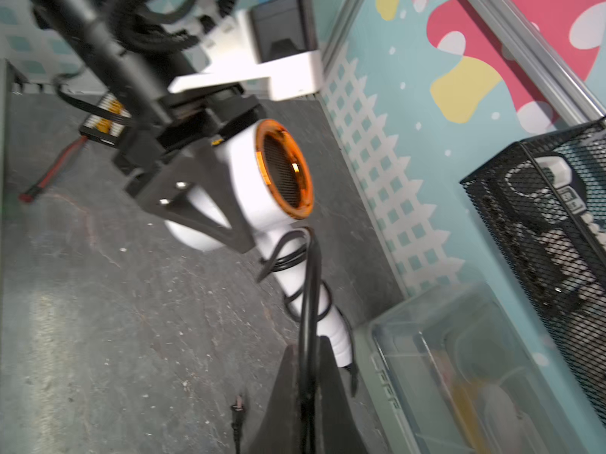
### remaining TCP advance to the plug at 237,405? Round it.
7 inches

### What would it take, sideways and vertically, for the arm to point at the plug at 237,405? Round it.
Left 4 inches and down 14 inches

